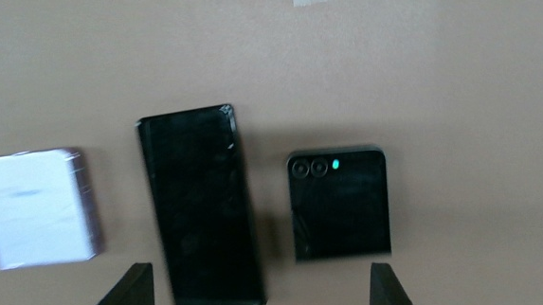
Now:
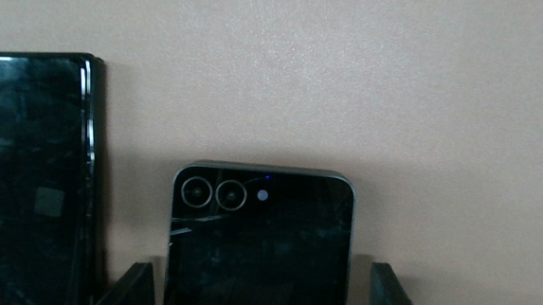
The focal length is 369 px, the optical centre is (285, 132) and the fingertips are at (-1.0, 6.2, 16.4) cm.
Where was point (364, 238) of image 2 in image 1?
[394, 186]
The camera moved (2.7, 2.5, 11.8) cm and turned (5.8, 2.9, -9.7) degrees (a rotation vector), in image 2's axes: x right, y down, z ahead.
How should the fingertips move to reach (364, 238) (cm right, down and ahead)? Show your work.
Same point in image 1: (394, 186)
Lens distortion: small
Without the rotation = (394, 186) rotated by (-5.8, -2.9, 9.7) degrees = (362, 240)
Disparity in x = 362 - 364 = -2 px, too small to triangulate
Depth by eye ≈ 15.8 cm
Right of the camera = (x - centre x) * depth / focal length = (364 - 285) * 15.8 / 369 = 3.4 cm
Down from the camera = (y - centre y) * depth / focal length = (238 - 132) * 15.8 / 369 = 4.5 cm
Offset = (right, down, depth) - fingertips = (3.4, 4.5, 15.8) - (-1.0, 6.2, 16.4) = (4.4, -1.7, -0.6) cm
Between the fingers? maybe
